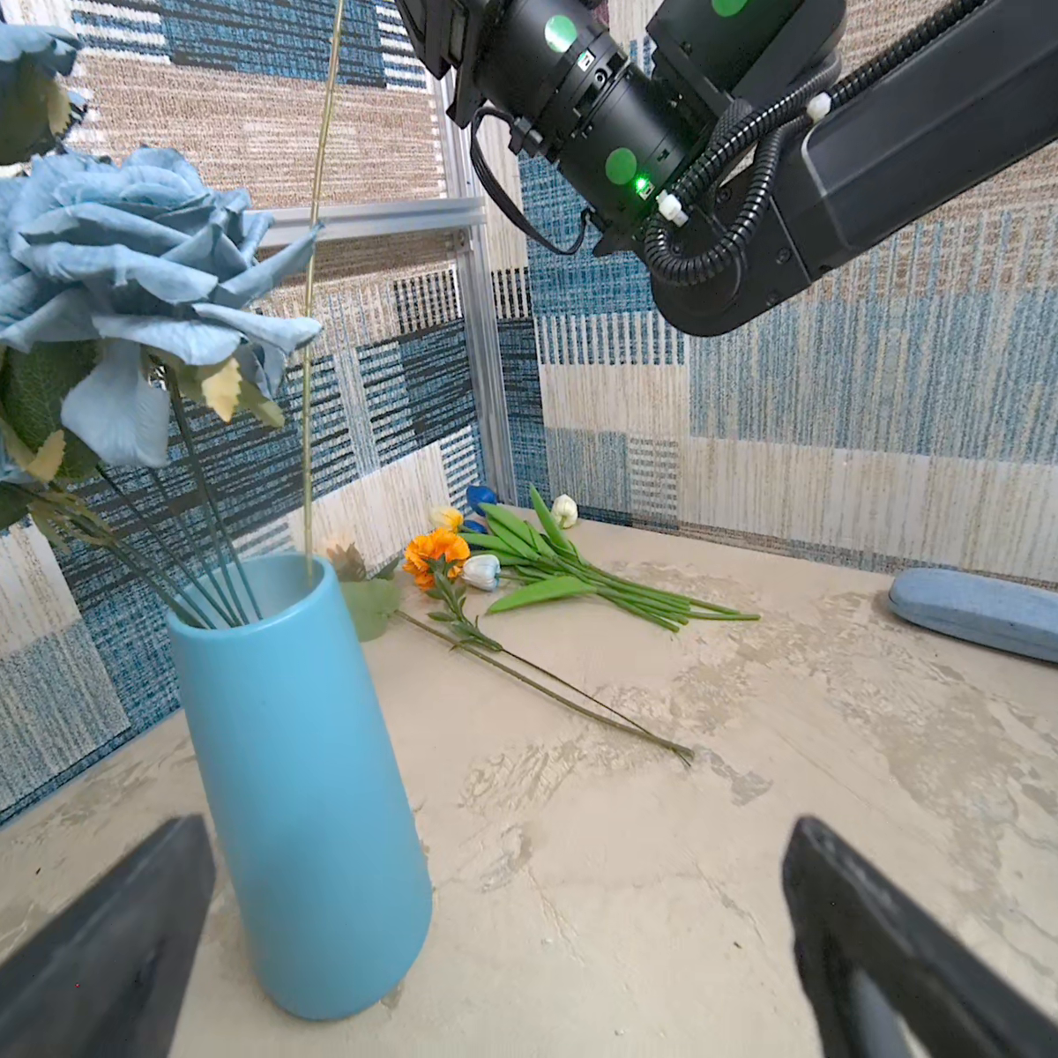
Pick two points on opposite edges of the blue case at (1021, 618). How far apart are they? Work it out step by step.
Real size ≈ 5.5 cm
Edge pixels: (1013, 653), (1030, 586)
Size in the image = √((1030 − 1013)² + (653 − 586)²) = 69 px
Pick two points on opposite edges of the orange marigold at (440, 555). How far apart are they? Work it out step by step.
Real size ≈ 7.5 cm
Edge pixels: (407, 571), (468, 543)
Size in the image = √((468 − 407)² + (571 − 543)²) = 67 px
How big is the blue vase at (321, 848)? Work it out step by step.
Real size ≈ 22.3 cm
Edge pixels: (244, 562), (364, 1008)
Size in the image = √((364 − 244)² + (1008 − 562)²) = 462 px
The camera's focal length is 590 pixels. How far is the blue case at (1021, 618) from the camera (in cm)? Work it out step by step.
Distance from the camera = focal length × real size ÷ size in the image = 590 × 5.5 ÷ 69 = 47.0 cm
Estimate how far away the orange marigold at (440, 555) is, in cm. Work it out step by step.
Distance from the camera = focal length × real size ÷ size in the image = 590 × 7.5 ÷ 67 = 66.0 cm
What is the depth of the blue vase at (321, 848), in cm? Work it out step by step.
Distance from the camera = focal length × real size ÷ size in the image = 590 × 22.3 ÷ 462 = 28.5 cm
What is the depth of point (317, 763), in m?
0.261
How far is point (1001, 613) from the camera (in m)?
0.471
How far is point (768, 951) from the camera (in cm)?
30.9
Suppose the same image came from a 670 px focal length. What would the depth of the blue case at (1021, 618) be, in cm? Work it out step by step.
Distance from the camera = focal length × real size ÷ size in the image = 670 × 5.5 ÷ 69 = 53.4 cm
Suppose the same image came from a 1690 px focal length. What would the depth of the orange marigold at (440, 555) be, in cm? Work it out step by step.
Distance from the camera = focal length × real size ÷ size in the image = 1690 × 7.5 ÷ 67 = 189.2 cm
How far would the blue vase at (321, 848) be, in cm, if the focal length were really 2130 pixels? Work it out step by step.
Distance from the camera = focal length × real size ÷ size in the image = 2130 × 22.3 ÷ 462 = 102.8 cm
